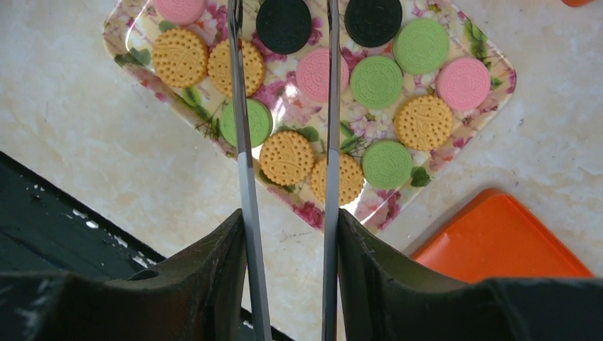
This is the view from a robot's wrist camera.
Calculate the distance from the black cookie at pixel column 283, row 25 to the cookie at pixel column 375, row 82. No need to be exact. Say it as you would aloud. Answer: Three inches.
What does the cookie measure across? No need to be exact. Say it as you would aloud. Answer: Two inches.
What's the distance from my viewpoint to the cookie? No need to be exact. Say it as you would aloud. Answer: Ten inches.
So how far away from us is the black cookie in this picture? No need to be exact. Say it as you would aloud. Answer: Ten inches.
